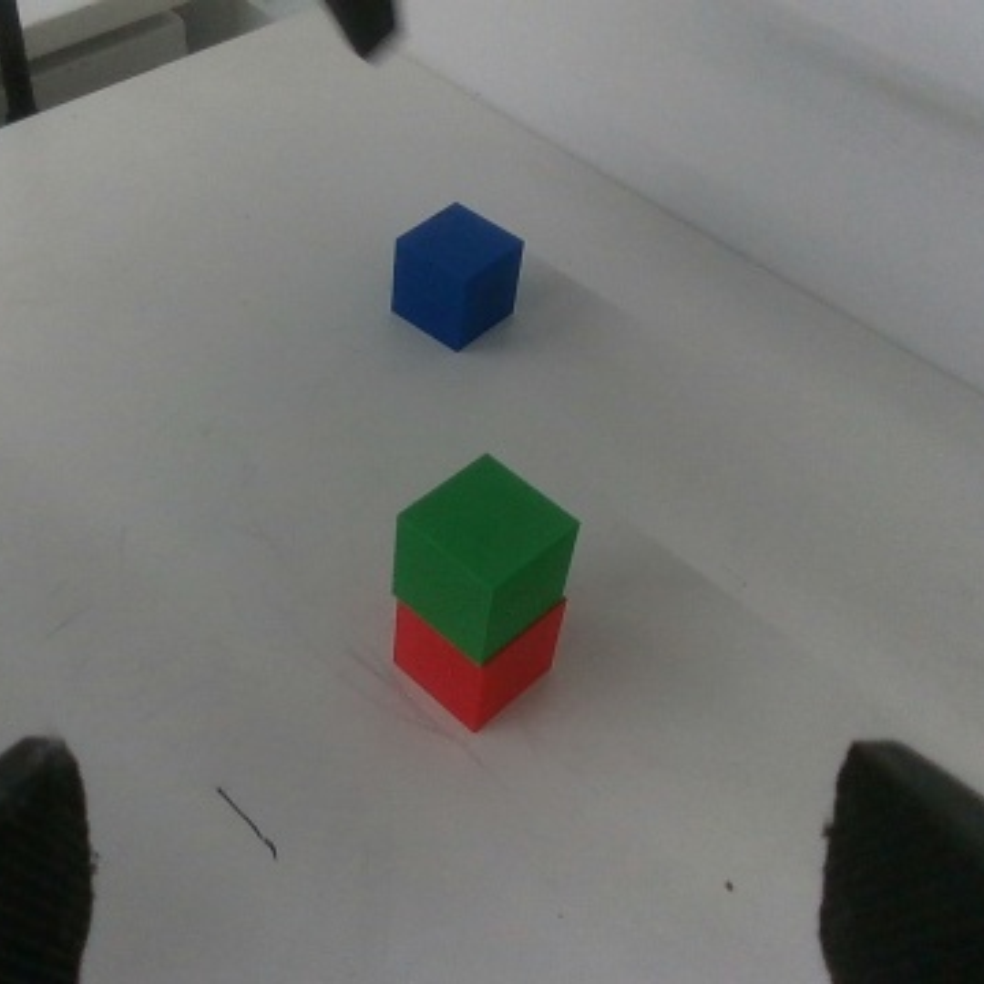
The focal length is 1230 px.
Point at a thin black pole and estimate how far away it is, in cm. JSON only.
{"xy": [9, 69], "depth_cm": 83.7}
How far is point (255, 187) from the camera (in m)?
0.761
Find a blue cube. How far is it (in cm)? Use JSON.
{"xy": [460, 255], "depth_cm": 66.2}
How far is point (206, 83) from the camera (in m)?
0.837
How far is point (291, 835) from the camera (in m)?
0.497
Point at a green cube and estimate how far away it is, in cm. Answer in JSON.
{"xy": [485, 534], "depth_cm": 47.1}
